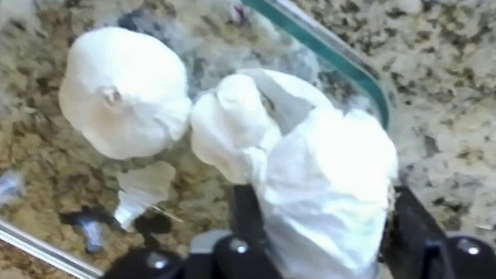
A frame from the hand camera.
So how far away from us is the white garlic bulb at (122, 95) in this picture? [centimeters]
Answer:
Around 22.9 cm.
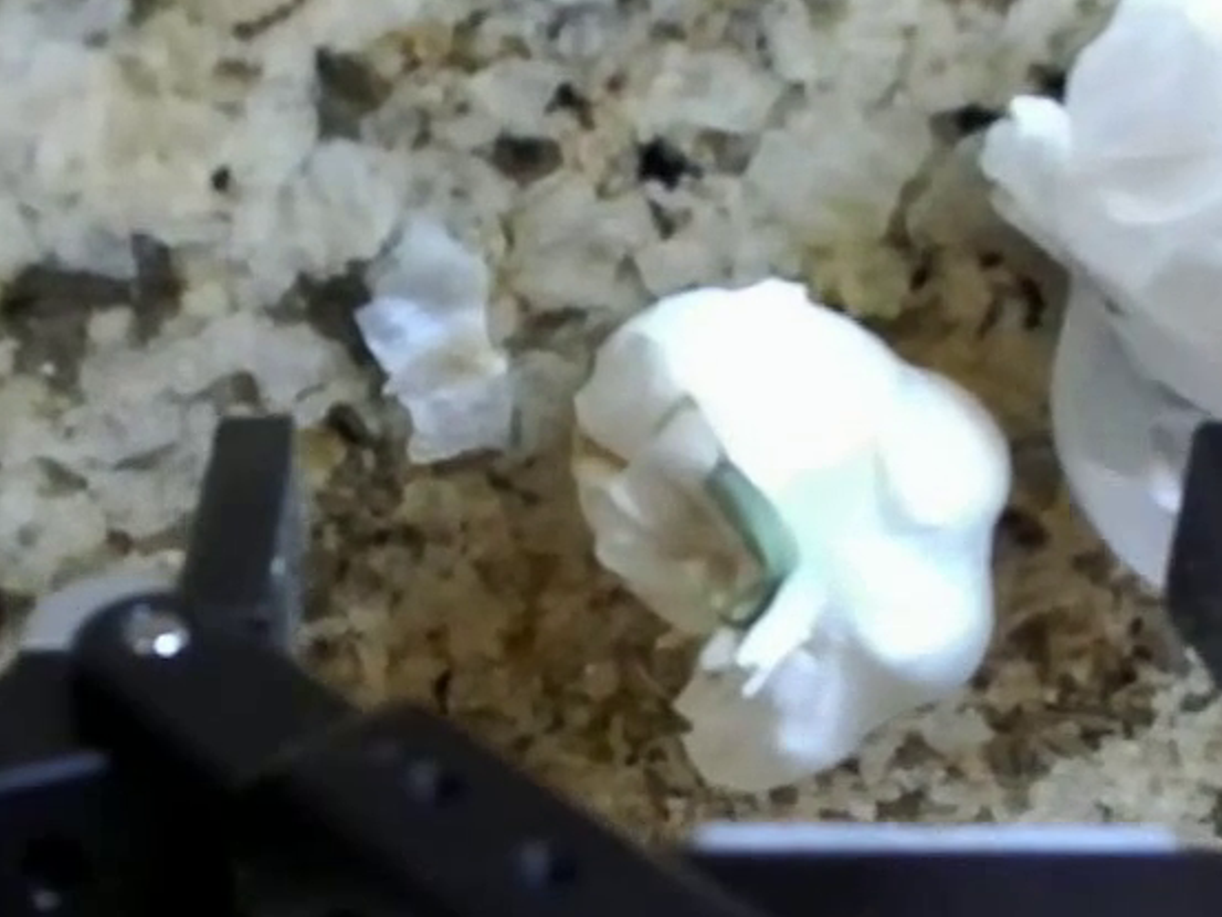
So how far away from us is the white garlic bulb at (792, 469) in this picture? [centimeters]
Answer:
Around 15.3 cm.
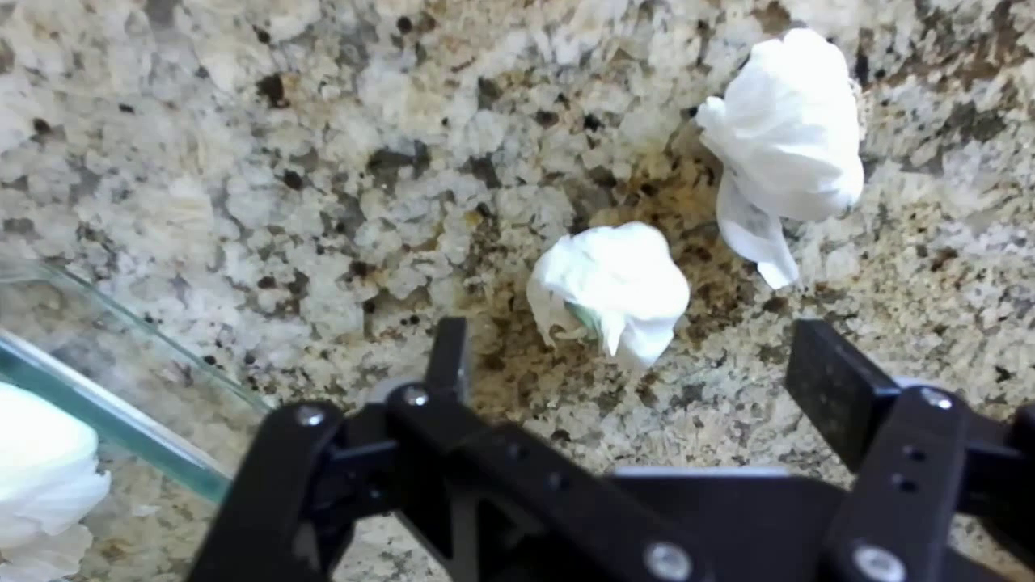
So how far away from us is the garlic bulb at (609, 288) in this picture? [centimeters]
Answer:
Around 18.1 cm.
